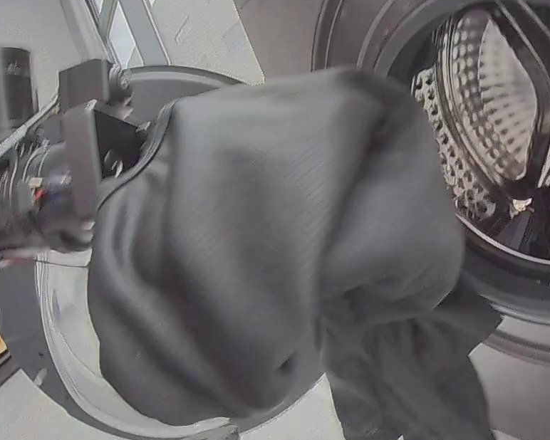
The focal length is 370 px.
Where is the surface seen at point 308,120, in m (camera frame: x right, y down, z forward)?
(0.012, -0.039, 0.144)

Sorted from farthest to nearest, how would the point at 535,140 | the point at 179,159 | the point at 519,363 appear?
the point at 535,140
the point at 519,363
the point at 179,159

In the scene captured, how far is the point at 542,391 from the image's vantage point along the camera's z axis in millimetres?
340

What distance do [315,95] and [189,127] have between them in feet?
0.18

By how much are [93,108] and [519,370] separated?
0.47 meters

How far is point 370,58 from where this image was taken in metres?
0.33

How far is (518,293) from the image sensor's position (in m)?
0.33

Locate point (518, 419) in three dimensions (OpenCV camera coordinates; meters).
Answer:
(0.331, 0.294, 0.406)

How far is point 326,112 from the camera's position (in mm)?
145

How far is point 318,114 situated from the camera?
145 mm

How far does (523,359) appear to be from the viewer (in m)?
0.34

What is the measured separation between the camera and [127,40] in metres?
3.00

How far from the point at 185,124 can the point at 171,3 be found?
2.39 m

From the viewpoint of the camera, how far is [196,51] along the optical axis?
2085 millimetres

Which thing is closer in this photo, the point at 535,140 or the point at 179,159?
the point at 179,159

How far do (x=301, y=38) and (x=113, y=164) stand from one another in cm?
28.2

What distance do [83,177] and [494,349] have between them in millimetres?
440

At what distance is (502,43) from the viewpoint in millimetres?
453

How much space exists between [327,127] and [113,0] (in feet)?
11.48

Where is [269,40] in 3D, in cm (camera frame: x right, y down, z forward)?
(-1.5, -21.2, 43.1)

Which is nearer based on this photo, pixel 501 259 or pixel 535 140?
pixel 501 259

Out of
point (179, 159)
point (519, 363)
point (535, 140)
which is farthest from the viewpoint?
point (535, 140)

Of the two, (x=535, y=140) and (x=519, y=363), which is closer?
(x=519, y=363)
